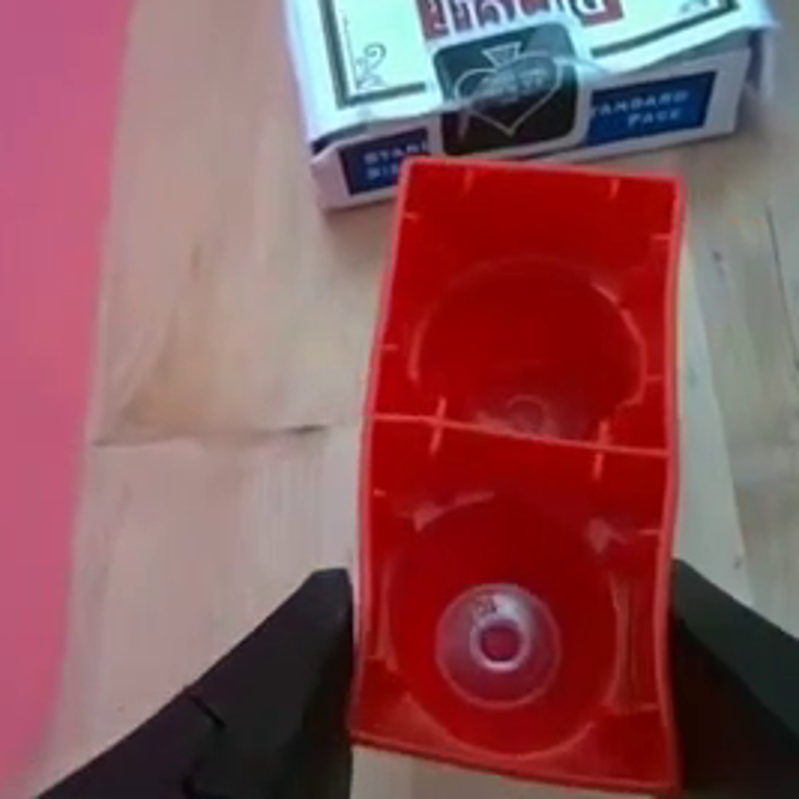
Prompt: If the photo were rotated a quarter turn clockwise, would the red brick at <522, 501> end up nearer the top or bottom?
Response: bottom

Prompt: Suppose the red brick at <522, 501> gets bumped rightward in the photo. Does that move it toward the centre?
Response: no

